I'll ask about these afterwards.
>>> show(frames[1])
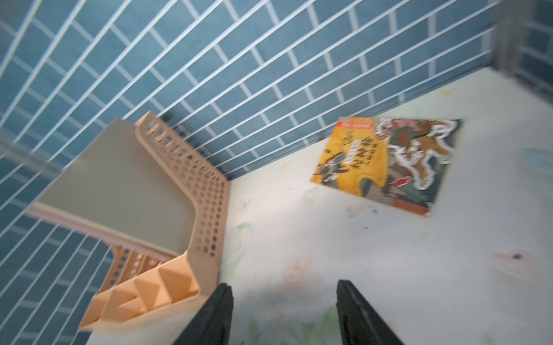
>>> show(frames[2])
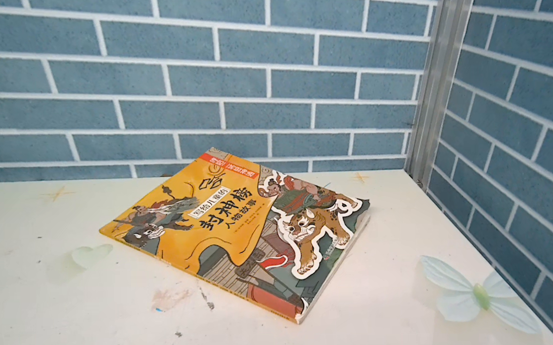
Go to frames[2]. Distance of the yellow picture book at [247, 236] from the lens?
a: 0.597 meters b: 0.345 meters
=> b
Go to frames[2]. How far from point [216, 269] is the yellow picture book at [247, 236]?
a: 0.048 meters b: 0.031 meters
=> a
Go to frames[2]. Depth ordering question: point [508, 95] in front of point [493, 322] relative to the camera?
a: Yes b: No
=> b
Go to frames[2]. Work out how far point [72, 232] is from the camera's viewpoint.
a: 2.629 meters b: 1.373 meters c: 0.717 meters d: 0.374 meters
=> d
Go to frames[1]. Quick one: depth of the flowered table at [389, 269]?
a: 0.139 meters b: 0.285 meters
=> b
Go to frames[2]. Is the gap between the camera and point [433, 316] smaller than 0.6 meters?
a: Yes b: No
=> a
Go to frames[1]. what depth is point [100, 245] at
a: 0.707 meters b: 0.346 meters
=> a
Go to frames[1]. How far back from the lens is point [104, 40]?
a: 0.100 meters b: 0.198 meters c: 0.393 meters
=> c
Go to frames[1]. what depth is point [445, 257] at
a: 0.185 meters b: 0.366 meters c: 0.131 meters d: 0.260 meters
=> d
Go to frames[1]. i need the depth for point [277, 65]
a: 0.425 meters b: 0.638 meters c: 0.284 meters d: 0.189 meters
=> a
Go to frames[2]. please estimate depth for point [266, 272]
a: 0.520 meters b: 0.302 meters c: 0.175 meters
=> b
